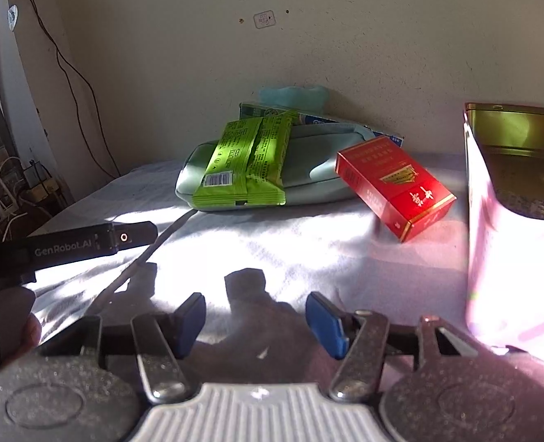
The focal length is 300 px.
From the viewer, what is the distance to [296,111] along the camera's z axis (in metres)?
0.335

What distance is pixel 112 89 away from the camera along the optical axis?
59.3 cm

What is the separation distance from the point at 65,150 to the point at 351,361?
2.702ft

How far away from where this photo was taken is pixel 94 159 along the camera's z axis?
0.708 metres

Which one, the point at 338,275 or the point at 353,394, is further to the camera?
the point at 338,275

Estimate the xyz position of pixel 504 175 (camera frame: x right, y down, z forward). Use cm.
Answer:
(24.8, -5.0, 25.6)

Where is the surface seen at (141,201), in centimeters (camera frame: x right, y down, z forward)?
(-19.5, -3.0, 43.1)

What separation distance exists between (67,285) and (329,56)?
421 mm

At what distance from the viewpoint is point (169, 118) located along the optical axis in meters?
0.562

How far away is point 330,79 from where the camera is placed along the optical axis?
0.382m

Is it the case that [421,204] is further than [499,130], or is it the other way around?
[499,130]

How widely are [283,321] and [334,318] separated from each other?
7.9cm

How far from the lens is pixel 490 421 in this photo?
0.038m

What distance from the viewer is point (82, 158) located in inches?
26.83

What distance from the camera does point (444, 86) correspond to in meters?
0.312

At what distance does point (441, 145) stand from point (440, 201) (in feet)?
0.674

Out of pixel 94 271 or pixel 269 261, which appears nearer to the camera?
pixel 269 261

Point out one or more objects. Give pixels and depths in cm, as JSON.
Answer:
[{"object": "pale teal zip pouch", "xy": [310, 179], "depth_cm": 27.8}, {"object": "pink open box", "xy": [519, 241], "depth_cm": 9.0}, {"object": "blue-green carton", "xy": [338, 120], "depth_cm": 33.7}, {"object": "pale striped cloth", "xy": [293, 249], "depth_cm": 23.6}, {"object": "green snack packet", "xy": [248, 163], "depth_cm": 28.0}, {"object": "red cigarette pack", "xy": [396, 187], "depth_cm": 21.0}]
